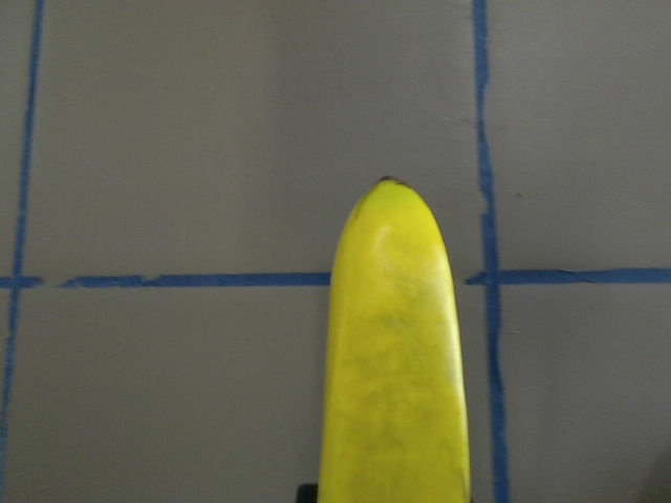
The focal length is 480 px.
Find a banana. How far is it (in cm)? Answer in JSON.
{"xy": [394, 437], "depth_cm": 13.9}
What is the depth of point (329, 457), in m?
0.143
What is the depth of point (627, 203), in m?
0.327
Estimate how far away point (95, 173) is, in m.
0.421
